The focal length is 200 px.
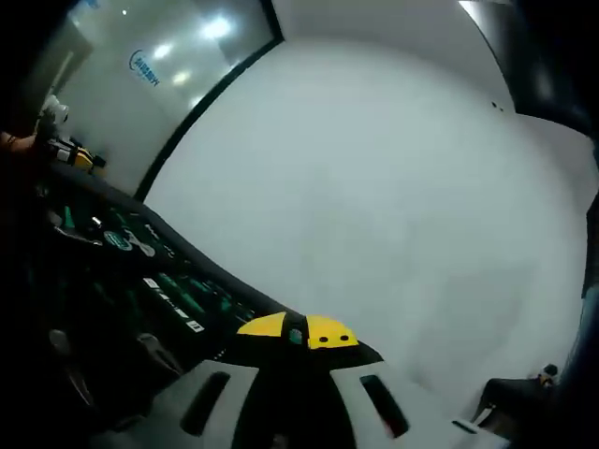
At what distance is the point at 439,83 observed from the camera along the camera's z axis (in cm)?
73.2

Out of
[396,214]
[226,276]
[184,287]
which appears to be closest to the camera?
[184,287]

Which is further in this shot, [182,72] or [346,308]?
[182,72]

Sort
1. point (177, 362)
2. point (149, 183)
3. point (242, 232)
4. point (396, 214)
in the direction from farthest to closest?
point (149, 183) → point (242, 232) → point (396, 214) → point (177, 362)

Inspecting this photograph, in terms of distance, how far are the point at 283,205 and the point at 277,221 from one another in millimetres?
59

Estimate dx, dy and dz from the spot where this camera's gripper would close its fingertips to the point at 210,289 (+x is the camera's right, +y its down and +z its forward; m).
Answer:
(-0.157, 0.055, 0.169)

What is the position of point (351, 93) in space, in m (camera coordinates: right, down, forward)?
(0.261, -0.631, 0.782)

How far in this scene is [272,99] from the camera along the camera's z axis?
0.85 meters

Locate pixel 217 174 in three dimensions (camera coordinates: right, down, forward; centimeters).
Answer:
(-33.6, -20.8, 77.3)

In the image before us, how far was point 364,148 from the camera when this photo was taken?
2.257 feet

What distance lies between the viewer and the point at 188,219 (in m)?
0.74

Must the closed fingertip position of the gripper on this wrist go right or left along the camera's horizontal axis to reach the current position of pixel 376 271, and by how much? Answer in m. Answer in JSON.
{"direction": "right", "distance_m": 0.234}

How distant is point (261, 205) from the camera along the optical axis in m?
0.69

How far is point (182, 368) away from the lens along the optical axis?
0.10 meters

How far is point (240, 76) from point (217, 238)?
105.7 cm

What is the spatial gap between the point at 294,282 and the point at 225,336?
1.409 feet

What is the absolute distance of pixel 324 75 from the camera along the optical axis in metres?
0.85

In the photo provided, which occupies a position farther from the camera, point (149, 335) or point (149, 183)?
point (149, 183)

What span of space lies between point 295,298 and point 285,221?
0.26 meters

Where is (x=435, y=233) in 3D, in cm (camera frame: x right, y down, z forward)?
(47.0, 3.3, 55.6)

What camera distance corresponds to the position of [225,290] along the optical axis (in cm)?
34.0

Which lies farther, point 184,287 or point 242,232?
point 242,232

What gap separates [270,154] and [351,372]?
2.553 ft

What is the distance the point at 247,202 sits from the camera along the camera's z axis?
709mm

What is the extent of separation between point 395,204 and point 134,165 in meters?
1.20

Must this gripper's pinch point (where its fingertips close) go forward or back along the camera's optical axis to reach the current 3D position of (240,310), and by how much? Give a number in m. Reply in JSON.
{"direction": "forward", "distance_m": 0.157}

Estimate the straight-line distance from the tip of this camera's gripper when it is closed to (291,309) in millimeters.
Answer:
503
